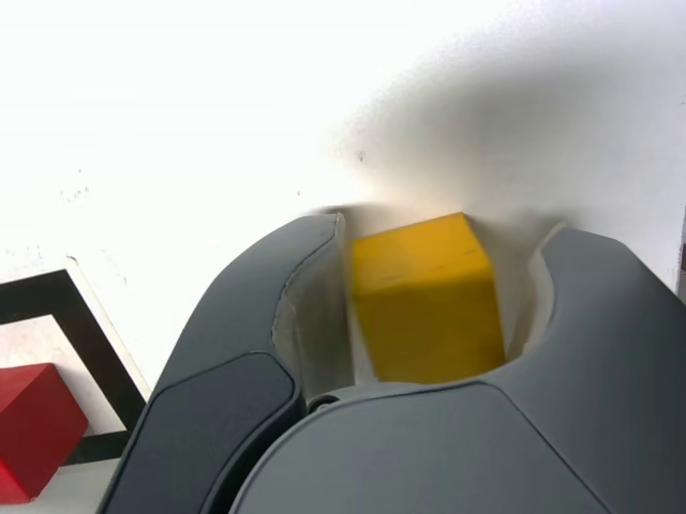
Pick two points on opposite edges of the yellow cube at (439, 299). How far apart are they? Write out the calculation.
Real size: about 3.9 cm
Edge pixels: (358, 319), (495, 287)
Size in pixels = sqrt((495 - 358)^2 + (319 - 287)^2) = 141 px
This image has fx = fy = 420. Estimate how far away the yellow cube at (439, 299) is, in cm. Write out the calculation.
Distance from the camera = focal length * real size / size in pixels = 420 * 3.9 / 141 = 11.6 cm
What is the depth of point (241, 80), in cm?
13.4
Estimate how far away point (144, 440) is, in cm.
6.3
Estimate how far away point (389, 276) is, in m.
0.12
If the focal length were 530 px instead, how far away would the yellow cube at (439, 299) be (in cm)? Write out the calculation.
Distance from the camera = focal length * real size / size in pixels = 530 * 3.9 / 141 = 14.7 cm
